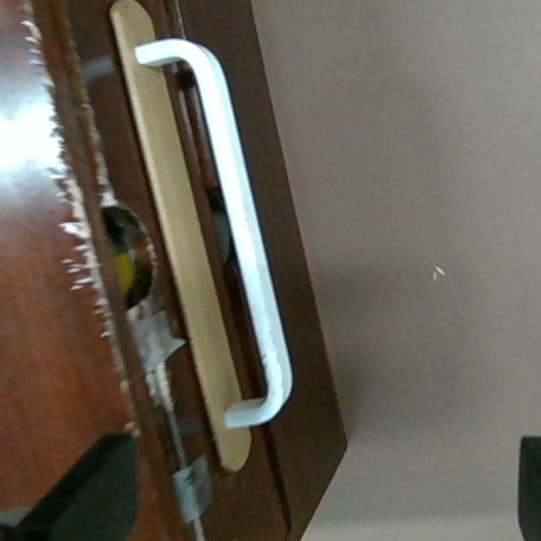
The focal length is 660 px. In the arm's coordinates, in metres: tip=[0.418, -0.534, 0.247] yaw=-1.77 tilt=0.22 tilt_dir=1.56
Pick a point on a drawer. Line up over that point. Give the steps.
Drawer: pixel (186, 268)
Going straight down, the gripper lands at: (440, 268)
Offset right in the picture ≈ -0.088 m
Offset up in the picture ≈ 0.031 m
Picture right, in the arm's axes = (cos(yaw), sin(yaw)) = (cos(-1.77), sin(-1.77)) = (-0.198, -0.980)
Picture up, in the arm's axes = (-sin(yaw), cos(yaw)) = (0.980, -0.198)
Move = offset right × picture right + offset up × picture up = -0.088 × (-0.198, -0.980) + 0.031 × (0.980, -0.198) = (0.048, 0.080) m
Goal = tip + move = (0.418, -0.534) + (0.048, 0.080) = (0.466, -0.454) m
Distance to move = √(0.048² + 0.080²) = 0.093 m
Lined up before moving (within 0.02 m)? 0.093 ≥ 0.02, so no
